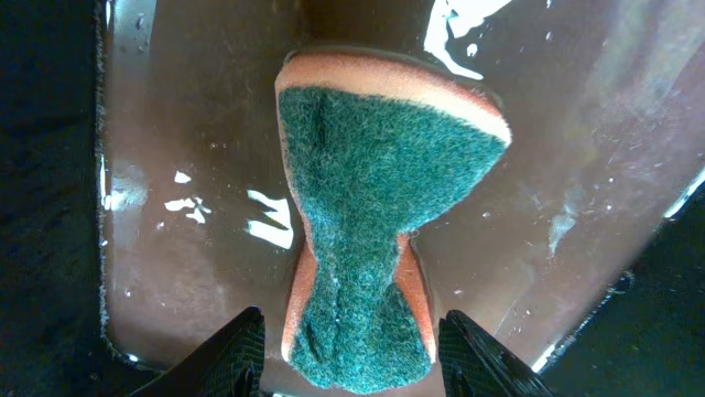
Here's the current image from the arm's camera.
The estimated depth of the green-and-orange sponge at <375, 221> from the camera is 8.9 centimeters.
Between the wet dark brown tray at <188, 265> and the spot at <405, 83>, the one closer to the camera is the spot at <405, 83>.
Comparing the spot at <596, 312> and the spot at <628, 22>, the smaller distance from the camera belongs to the spot at <628, 22>.
Comparing the spot at <317, 157> and the spot at <663, 325>, the more distant object is the spot at <663, 325>.
The camera sees the spot at <251, 367> at a depth of 8.4 centimeters.
The distance between the lens and the spot at <639, 49> is 8.8 centimeters.
